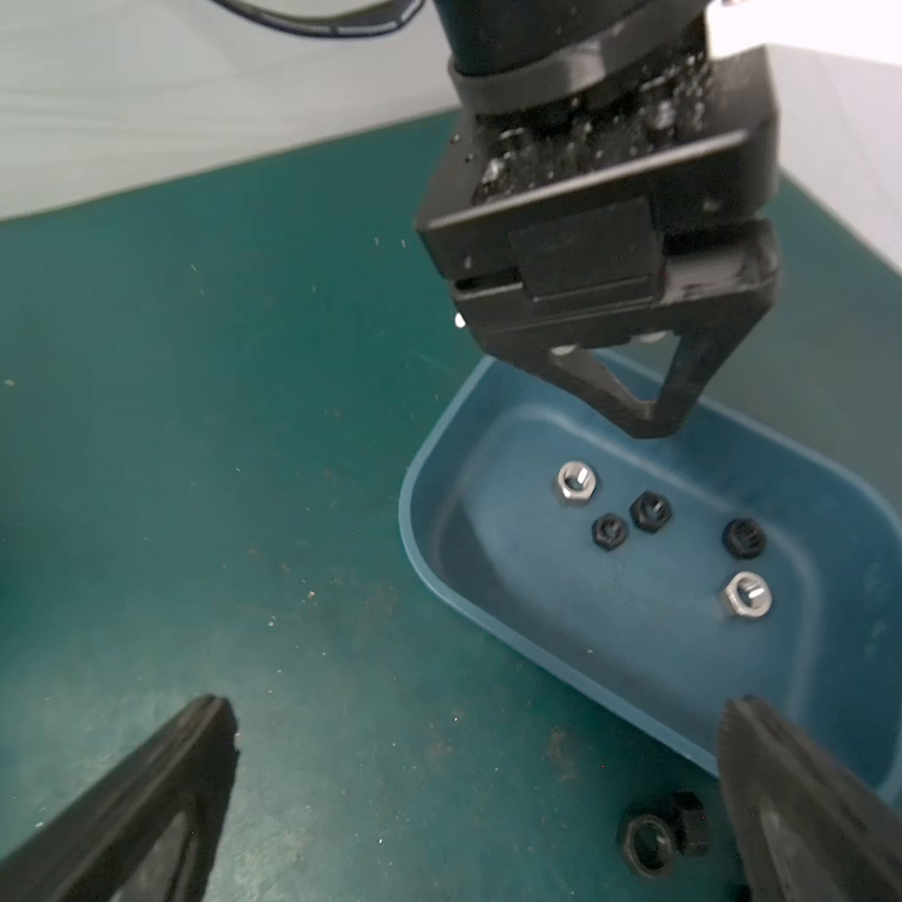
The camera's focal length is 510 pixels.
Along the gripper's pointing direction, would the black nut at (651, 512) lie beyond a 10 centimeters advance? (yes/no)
Yes.
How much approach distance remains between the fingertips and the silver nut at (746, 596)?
17.2 centimeters.
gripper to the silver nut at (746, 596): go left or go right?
Right.
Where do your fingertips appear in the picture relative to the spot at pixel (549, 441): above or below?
Below.
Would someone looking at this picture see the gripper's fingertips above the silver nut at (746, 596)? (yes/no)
No.
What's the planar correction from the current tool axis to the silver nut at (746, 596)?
Right: 16.6 centimeters, down: 12.6 centimeters.
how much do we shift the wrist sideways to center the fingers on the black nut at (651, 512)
Right: 11.6 centimeters.
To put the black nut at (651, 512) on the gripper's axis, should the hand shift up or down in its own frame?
Down.
